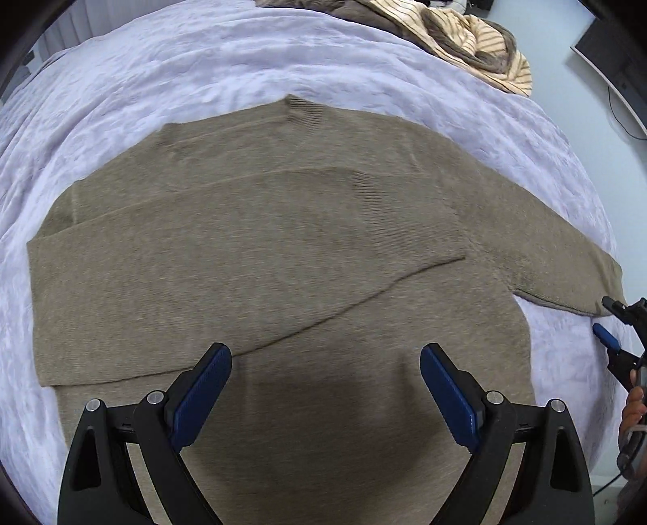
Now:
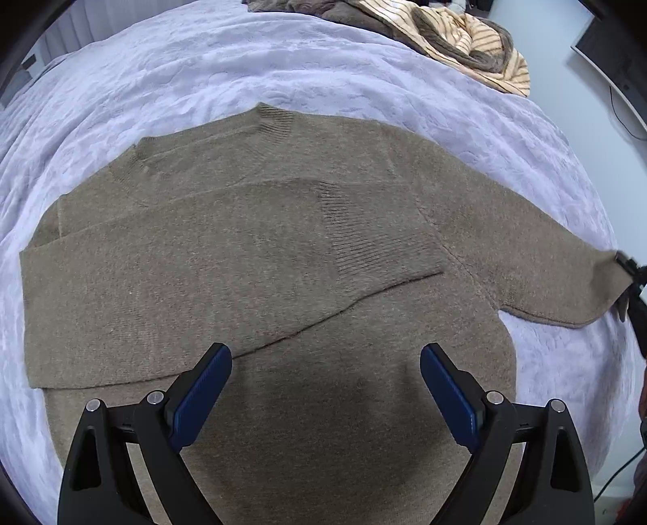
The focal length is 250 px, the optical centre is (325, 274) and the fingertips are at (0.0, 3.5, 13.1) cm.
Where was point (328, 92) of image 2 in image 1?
[353, 88]
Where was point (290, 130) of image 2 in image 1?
[320, 122]
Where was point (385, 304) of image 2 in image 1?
[418, 286]
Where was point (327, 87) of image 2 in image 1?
[351, 83]
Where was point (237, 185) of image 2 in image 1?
[274, 172]
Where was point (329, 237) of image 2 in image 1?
[367, 223]
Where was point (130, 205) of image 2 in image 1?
[155, 190]
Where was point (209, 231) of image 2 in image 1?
[249, 214]
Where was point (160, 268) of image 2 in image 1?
[197, 252]
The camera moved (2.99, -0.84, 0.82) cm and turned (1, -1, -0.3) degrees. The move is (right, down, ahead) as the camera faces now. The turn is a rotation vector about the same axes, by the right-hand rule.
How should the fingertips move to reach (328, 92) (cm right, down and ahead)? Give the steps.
Same point in image 1: (353, 88)
Lens distortion: too large to triangulate
Depth ≈ 20.1 cm
Right of the camera ≈ 0.3 cm
Down from the camera ≈ -18.1 cm
From the fingertips = (right, down, depth) - fingertips = (0.3, -18.1, 20.1) - (0.0, 3.5, 13.1) = (0.3, -21.6, 7.0) cm
Between the fingers? no
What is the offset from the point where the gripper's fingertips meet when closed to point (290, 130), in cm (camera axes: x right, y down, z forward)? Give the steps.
Same point in image 1: (320, 122)
Lens distortion: too large to triangulate
Depth ≈ 18.6 cm
Right of the camera ≈ -3.0 cm
Down from the camera ≈ -12.2 cm
From the fingertips = (right, down, depth) - fingertips = (-3.0, -12.2, 18.6) - (0.0, 3.5, 13.1) = (-3.0, -15.7, 5.5) cm
Between the fingers? no
